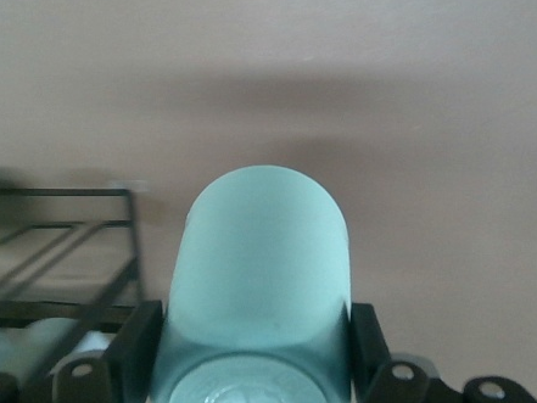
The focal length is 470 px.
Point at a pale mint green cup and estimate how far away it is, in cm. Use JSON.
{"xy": [253, 362], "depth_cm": 11.5}
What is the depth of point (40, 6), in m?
0.35
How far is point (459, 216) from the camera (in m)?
0.38
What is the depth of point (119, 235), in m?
0.39
